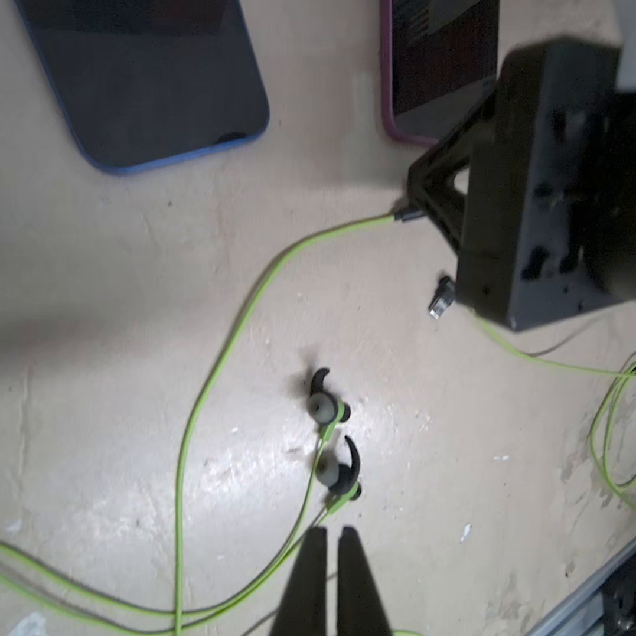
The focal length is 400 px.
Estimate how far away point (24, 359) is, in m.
0.134
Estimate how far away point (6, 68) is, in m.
0.124
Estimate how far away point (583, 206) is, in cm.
10.3
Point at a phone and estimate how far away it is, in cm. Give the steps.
Location: (144, 50)
Opposite edges: (50, 83), (246, 28)
Apparent size = √((246 − 50)² + (83 − 28)²) = 204 px
Real size ≈ 6.9 cm
Distance = focal length × real size ÷ apparent size = 400 × 6.9 ÷ 204 = 13.5 cm
